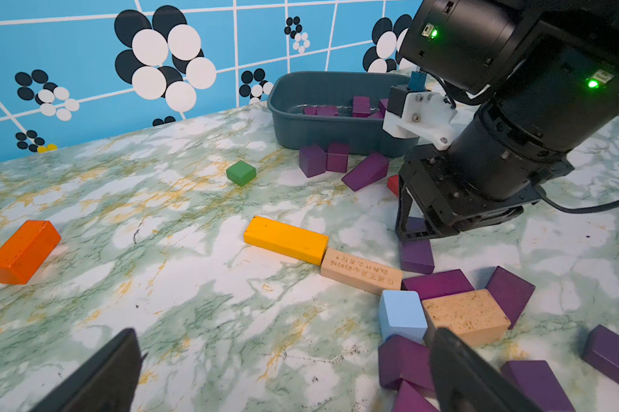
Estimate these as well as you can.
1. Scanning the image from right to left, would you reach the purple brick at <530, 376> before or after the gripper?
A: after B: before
B
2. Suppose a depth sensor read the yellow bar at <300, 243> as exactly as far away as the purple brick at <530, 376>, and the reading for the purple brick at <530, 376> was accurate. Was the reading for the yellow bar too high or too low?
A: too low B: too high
A
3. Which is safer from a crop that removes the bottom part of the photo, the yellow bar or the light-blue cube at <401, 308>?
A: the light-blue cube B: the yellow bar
B
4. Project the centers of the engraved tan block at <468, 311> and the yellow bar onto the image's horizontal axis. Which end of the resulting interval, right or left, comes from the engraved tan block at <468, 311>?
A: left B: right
B
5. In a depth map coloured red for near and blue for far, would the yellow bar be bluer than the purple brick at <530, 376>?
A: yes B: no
A
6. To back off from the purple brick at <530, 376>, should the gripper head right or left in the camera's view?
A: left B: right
A
